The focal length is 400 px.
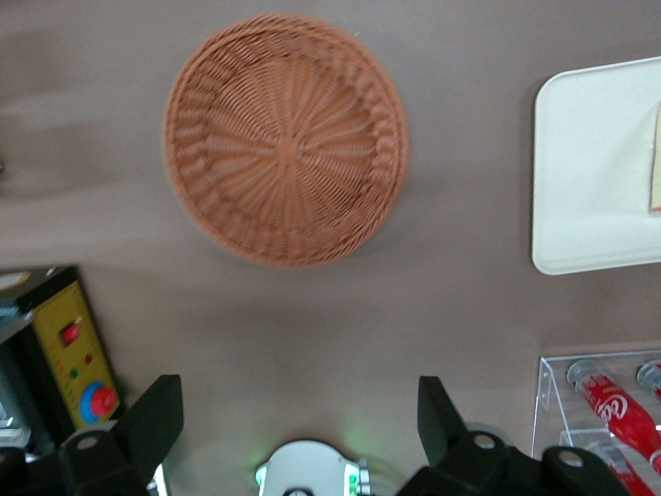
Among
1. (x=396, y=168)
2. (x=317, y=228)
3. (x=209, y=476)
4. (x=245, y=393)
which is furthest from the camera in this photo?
(x=209, y=476)

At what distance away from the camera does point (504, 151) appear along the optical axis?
0.517 meters

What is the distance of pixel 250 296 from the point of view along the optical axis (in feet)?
1.998

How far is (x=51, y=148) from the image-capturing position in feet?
1.767

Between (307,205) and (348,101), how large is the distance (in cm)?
14.2

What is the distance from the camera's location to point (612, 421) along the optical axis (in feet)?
1.743

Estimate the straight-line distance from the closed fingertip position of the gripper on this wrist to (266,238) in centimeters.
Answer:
39.6

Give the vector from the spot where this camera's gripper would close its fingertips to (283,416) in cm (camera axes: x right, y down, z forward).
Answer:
(-7.4, 23.1, 53.0)

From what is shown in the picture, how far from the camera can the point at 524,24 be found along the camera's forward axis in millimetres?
464

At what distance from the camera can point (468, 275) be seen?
0.583 meters

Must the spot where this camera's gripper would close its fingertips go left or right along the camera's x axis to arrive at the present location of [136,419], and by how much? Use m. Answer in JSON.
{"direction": "left", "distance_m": 0.045}

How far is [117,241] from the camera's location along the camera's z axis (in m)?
0.585

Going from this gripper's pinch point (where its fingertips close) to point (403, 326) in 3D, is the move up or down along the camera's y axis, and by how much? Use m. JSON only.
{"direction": "down", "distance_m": 0.059}

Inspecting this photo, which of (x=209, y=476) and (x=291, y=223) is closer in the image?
(x=291, y=223)

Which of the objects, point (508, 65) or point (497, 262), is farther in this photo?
point (497, 262)

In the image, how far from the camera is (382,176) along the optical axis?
49.6 cm

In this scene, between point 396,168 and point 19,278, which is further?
point 19,278

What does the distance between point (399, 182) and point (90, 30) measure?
41.9 centimetres

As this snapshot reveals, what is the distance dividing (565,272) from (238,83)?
513 millimetres

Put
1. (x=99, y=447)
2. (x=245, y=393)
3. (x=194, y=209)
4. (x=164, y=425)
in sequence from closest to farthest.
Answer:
(x=99, y=447) → (x=164, y=425) → (x=194, y=209) → (x=245, y=393)

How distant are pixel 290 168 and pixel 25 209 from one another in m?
0.392

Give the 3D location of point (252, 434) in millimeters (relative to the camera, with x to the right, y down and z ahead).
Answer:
(-144, 323, 711)

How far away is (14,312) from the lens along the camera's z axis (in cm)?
49.5

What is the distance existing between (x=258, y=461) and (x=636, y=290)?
2.243 ft

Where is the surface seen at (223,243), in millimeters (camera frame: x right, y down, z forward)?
(-143, -13, 522)

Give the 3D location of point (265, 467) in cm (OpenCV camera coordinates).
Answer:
(-11.9, 37.7, 70.2)

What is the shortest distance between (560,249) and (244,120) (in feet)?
1.527
